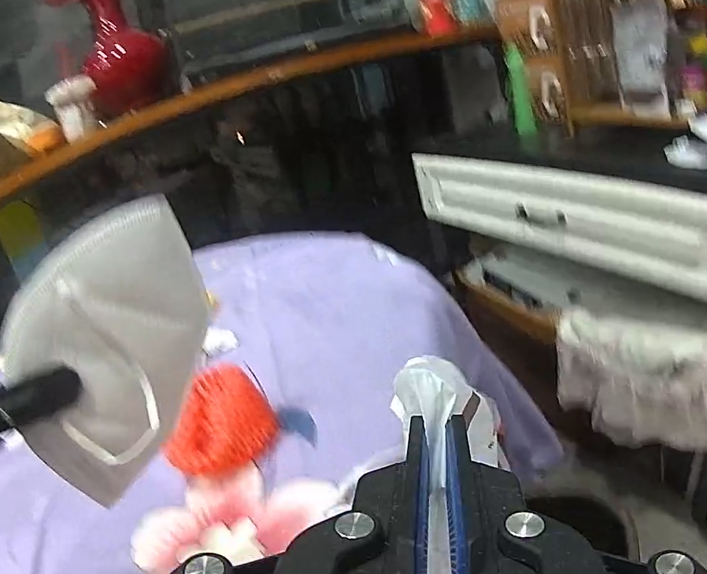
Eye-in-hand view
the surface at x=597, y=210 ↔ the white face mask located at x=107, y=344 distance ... 70.3 cm
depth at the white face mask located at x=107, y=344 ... 19.1 cm
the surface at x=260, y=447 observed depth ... 33.7 cm
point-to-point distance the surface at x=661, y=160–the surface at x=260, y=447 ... 65.8 cm
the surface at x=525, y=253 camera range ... 110.3 cm
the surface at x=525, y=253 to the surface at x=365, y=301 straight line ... 72.4 cm
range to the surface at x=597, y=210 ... 67.9 cm
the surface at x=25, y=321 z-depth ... 16.8 cm
